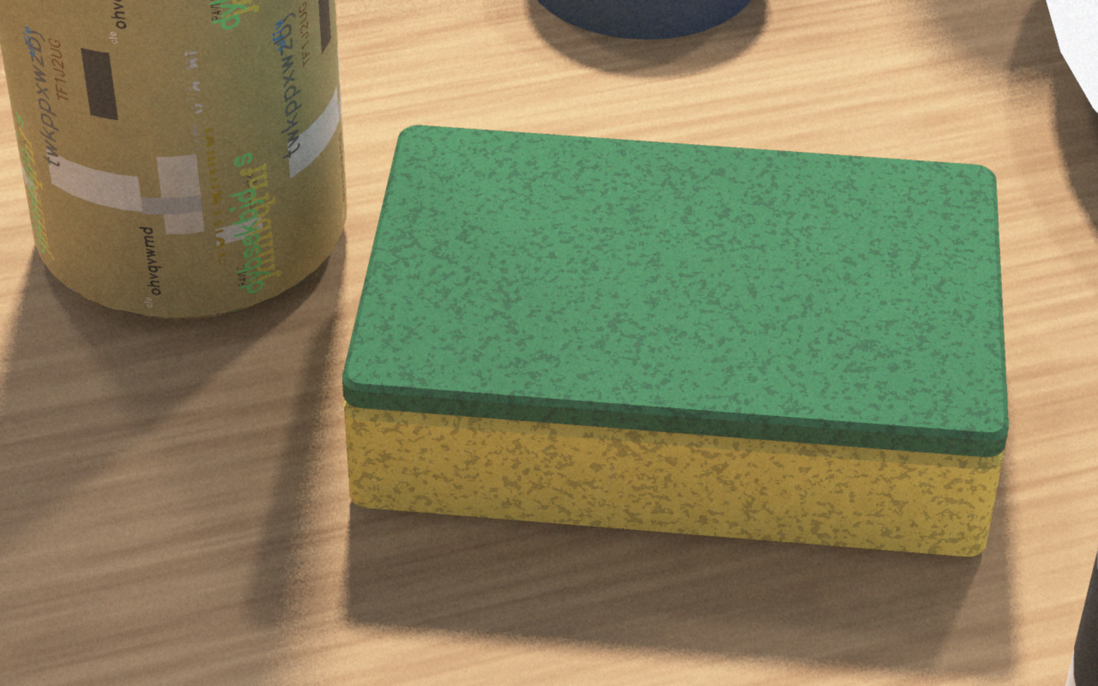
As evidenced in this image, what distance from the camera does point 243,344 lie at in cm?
47.8

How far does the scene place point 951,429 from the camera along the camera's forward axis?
0.418 meters

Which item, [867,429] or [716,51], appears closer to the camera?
[867,429]

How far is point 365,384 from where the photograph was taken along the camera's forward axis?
0.424 m

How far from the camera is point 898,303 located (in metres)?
0.441

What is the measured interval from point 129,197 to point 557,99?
0.116m

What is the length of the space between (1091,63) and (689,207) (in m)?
0.107

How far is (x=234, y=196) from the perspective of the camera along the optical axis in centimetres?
45.8

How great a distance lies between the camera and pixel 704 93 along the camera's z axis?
1.765 ft

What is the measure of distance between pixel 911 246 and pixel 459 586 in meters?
0.104

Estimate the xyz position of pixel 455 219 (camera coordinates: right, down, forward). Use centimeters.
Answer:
(-1.7, -2.3, 45.6)

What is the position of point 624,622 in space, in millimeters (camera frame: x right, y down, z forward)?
(13, 48, 428)

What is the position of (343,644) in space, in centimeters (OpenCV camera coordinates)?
(-3.5, 5.2, 42.3)

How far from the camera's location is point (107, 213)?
45.9 centimetres

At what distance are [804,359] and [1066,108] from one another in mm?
137

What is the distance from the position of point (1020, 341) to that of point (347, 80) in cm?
15.9

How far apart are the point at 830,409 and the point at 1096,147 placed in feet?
0.446

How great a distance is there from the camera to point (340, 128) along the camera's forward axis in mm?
480

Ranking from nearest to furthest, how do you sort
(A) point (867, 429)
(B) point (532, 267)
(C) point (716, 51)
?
1. (A) point (867, 429)
2. (B) point (532, 267)
3. (C) point (716, 51)

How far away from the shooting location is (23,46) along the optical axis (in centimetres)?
44.3

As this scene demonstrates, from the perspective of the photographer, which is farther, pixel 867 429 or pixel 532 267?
pixel 532 267

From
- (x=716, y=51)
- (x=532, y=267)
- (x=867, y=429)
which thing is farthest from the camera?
(x=716, y=51)
